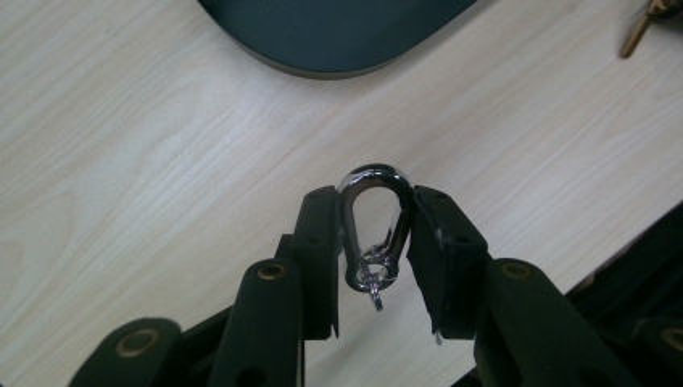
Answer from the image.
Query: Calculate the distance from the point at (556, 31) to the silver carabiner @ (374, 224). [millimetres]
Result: 158
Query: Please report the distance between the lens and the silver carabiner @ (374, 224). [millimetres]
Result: 214
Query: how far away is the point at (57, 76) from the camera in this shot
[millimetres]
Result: 183
